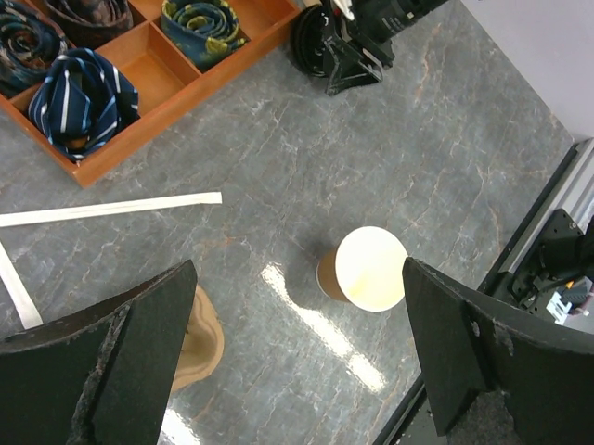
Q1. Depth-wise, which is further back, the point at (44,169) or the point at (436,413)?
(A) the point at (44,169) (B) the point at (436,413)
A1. (A) the point at (44,169)

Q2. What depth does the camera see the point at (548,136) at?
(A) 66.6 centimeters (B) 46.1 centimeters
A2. (A) 66.6 centimeters

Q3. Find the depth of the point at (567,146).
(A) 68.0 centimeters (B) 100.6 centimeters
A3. (A) 68.0 centimeters

